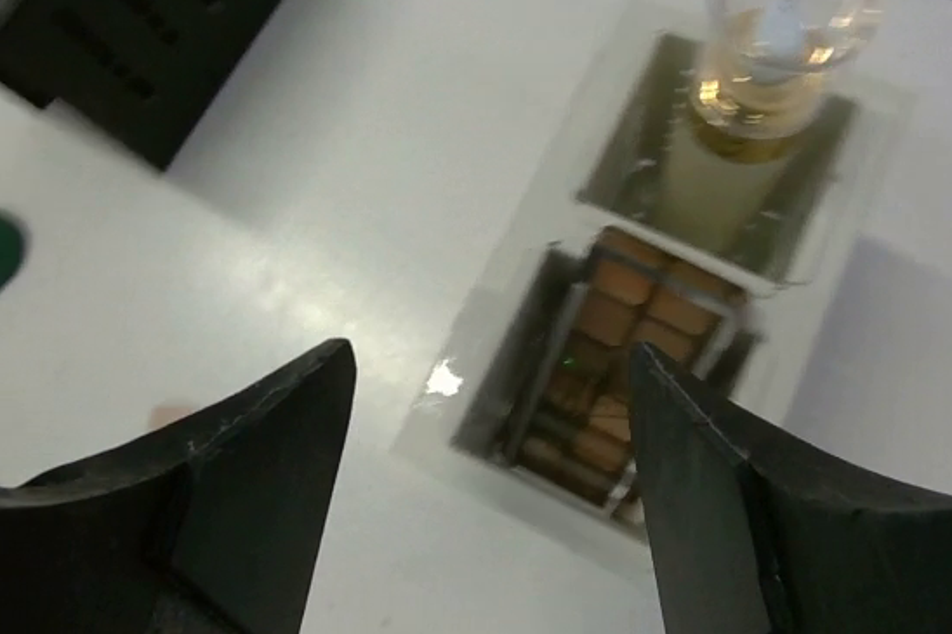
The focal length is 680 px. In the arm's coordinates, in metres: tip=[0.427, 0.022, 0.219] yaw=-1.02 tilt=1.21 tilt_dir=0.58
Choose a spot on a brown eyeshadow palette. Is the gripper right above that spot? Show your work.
Brown eyeshadow palette: pixel (634, 294)
Where the gripper would land: (519, 421)
Offset right in the picture ≈ 0.038 m
Offset up in the picture ≈ 0.032 m
Picture right, in the arm's axes = (cos(yaw), sin(yaw)) = (cos(-1.02), sin(-1.02)) = (0.523, -0.852)
Picture up, in the arm's axes = (-sin(yaw), cos(yaw)) = (0.852, 0.523)
Move = offset right × picture right + offset up × picture up = 0.038 × (0.523, -0.852) + 0.032 × (0.852, 0.523) = (0.047, -0.016) m
Target = tip + move = (0.427, 0.022) + (0.047, -0.016) = (0.474, 0.006) m
Length of the move = √(0.047² + (-0.016)²) = 0.050 m
Lined up (within 0.02 m)? 0.050 ≥ 0.02, so no
